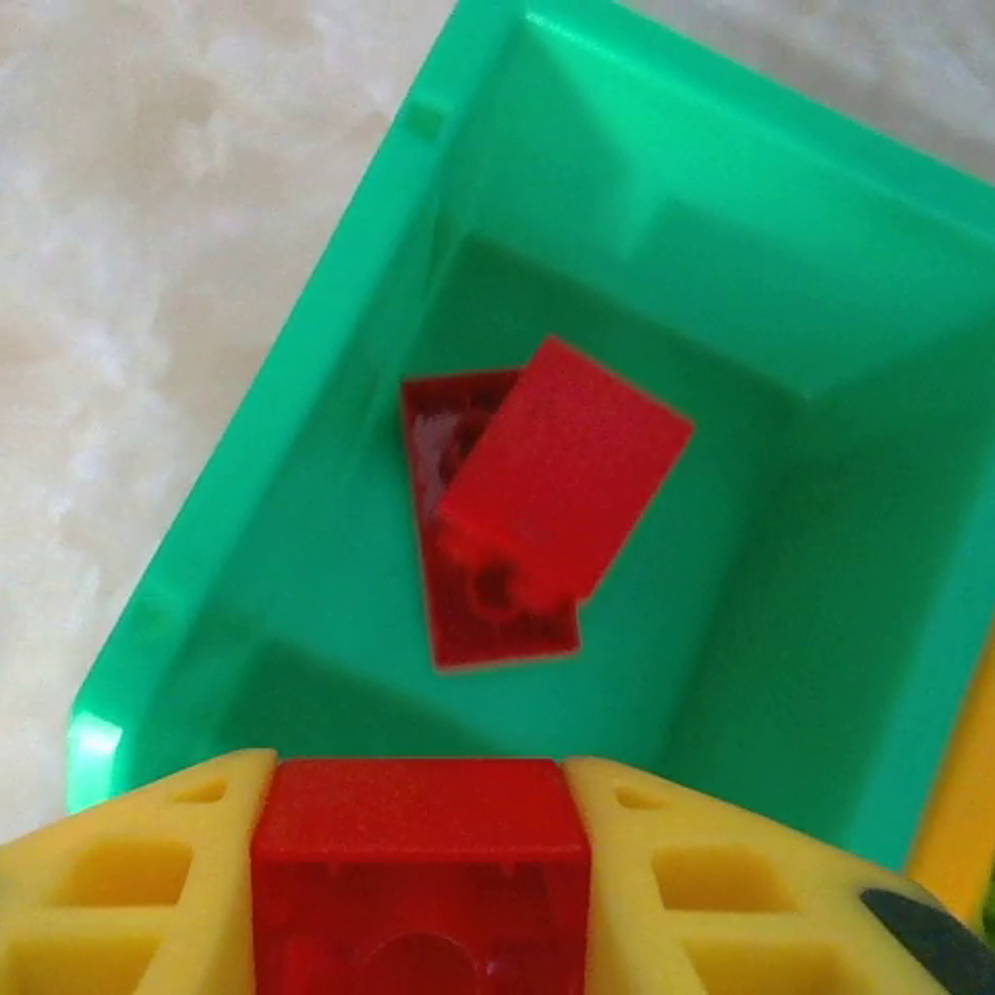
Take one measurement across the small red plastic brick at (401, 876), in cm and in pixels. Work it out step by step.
Actual size ≈ 2.8 cm
Edge pixels: (251, 876), (589, 876)
Apparent size = 589 - 251 = 338 px
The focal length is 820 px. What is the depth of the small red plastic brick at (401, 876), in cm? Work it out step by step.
Depth = focal length * actual size / apparent size = 820 * 2.8 / 338 = 6.8 cm
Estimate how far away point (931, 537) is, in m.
0.134
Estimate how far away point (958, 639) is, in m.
0.125
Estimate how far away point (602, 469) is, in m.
0.146
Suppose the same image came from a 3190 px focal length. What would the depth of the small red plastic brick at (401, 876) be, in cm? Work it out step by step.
Depth = focal length * actual size / apparent size = 3190 * 2.8 / 338 = 26.4 cm
